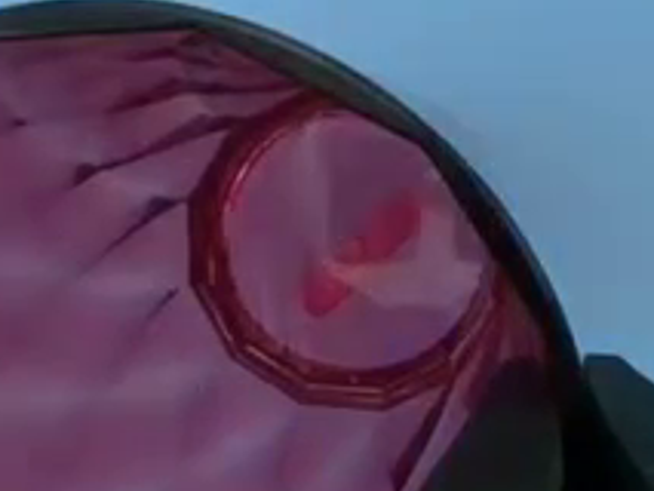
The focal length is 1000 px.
* **viewer distance to the spot at <630, 93>:** 22.7 centimeters.
* **the spot at <563, 65> range from camera:** 22.9 centimeters.
* **the spot at <572, 84> depth:** 22.9 centimeters.
* **the spot at <563, 375> camera depth:** 9.9 centimeters.
